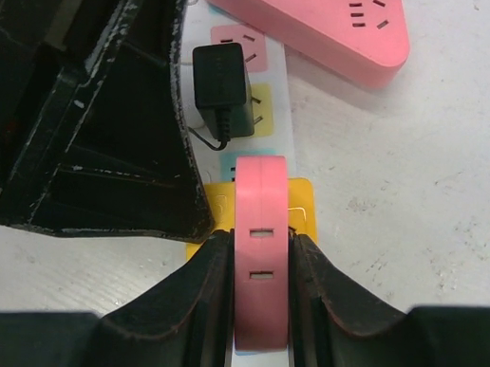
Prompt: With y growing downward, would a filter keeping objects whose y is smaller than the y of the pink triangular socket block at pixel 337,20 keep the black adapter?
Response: No.

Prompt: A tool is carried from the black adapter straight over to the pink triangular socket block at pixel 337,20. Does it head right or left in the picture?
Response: Right.

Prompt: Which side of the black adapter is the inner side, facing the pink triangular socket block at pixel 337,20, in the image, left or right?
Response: Right.

